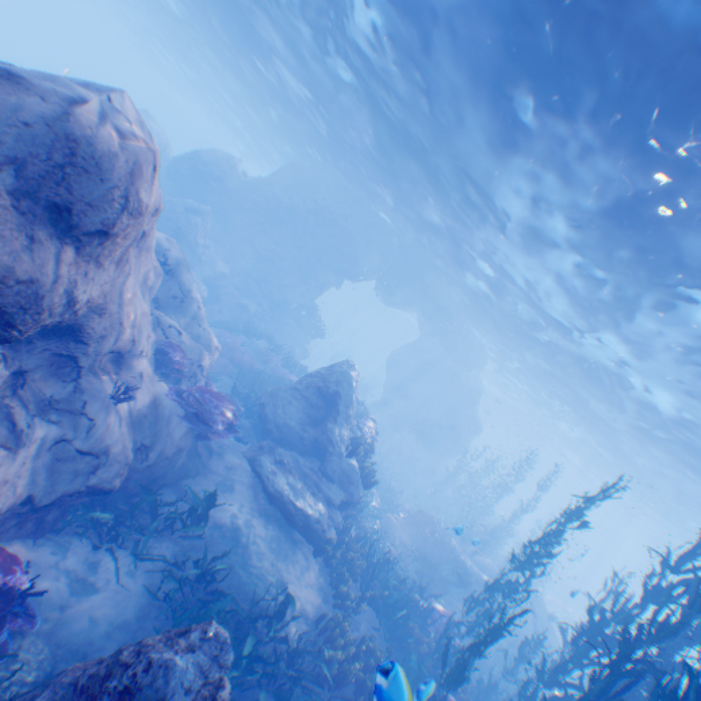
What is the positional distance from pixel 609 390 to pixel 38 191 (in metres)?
25.0

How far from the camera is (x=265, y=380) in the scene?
2021 centimetres

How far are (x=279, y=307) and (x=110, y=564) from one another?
74.1ft

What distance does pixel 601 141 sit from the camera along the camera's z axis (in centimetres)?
1002

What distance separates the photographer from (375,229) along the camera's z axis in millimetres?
30150

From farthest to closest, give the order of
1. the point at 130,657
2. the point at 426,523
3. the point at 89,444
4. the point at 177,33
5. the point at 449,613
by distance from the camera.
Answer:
the point at 177,33 > the point at 426,523 > the point at 449,613 > the point at 89,444 > the point at 130,657

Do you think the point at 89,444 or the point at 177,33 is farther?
the point at 177,33

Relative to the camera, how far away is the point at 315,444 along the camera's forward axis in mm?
13894

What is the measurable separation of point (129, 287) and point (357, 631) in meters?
9.44

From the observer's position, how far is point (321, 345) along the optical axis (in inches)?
2238

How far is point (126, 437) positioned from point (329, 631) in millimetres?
6325

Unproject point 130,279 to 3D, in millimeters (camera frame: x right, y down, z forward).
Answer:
(-4165, -1342, 8239)

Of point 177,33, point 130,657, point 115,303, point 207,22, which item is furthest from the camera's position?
point 177,33

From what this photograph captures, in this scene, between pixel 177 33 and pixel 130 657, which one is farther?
pixel 177 33

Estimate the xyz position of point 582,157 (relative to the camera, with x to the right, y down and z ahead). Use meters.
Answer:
(5.87, -4.87, 10.89)

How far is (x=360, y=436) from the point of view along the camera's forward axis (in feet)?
51.2

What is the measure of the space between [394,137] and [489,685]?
19.5 m

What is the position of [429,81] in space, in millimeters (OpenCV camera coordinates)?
(2427, -8228, 13229)

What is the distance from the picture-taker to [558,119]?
34.4 feet

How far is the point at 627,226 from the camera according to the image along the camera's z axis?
11.7 m

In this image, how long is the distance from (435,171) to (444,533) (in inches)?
613

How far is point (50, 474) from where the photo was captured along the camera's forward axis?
22.9 ft
